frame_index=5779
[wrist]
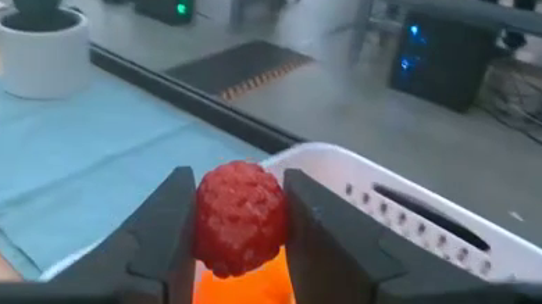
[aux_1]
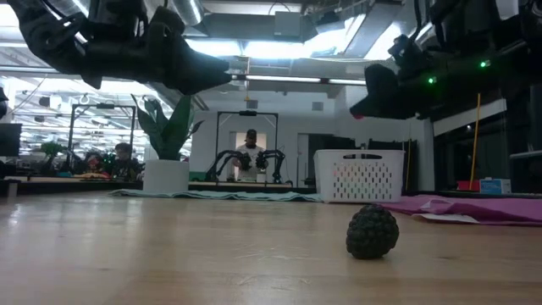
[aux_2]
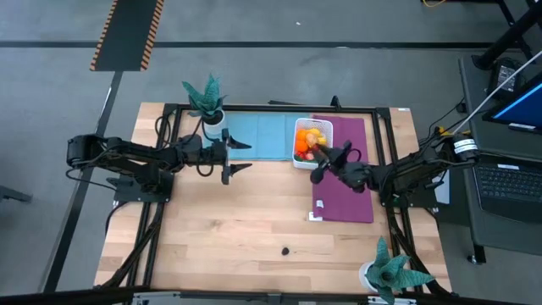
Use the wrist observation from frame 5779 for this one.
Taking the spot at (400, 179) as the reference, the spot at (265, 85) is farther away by 233.4 centimetres.
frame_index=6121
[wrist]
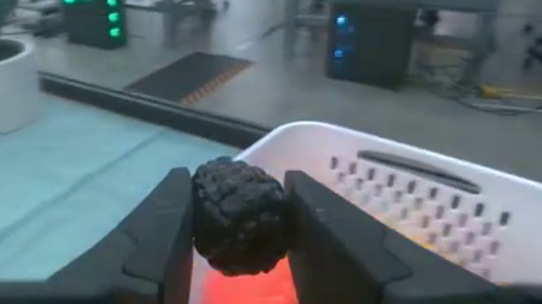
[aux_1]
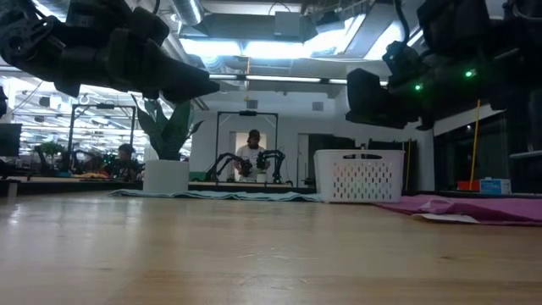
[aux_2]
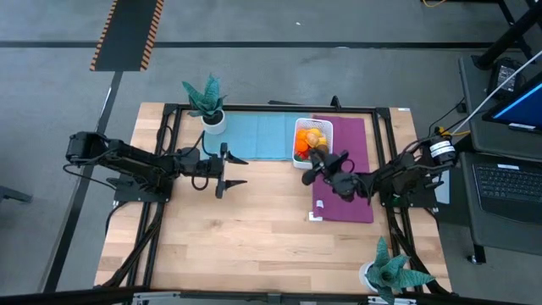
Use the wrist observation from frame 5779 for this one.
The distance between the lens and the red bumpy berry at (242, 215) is 9.9 centimetres.
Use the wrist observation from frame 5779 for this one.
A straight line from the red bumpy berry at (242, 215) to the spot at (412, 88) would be 285.5 centimetres long.
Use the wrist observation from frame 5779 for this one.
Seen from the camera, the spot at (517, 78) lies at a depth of 295.7 centimetres.
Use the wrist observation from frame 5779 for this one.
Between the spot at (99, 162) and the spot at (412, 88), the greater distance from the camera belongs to the spot at (412, 88).
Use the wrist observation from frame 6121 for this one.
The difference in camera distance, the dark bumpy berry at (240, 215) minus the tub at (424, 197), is -17.0 centimetres.
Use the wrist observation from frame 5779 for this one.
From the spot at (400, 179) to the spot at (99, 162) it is 24.2 centimetres.
